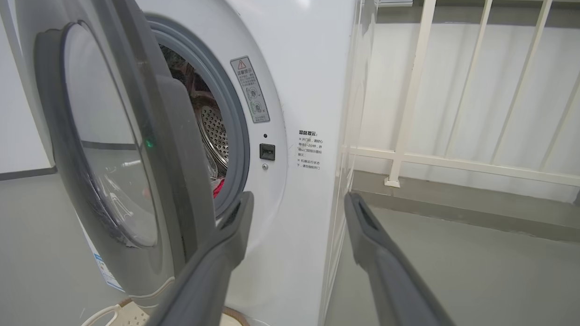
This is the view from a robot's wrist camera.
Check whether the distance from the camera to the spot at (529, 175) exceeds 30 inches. yes
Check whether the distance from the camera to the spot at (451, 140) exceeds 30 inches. yes
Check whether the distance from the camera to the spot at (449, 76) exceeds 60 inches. no
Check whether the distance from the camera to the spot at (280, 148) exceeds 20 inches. no
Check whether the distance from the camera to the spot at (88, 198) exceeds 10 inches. yes
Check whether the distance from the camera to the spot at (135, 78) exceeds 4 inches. yes
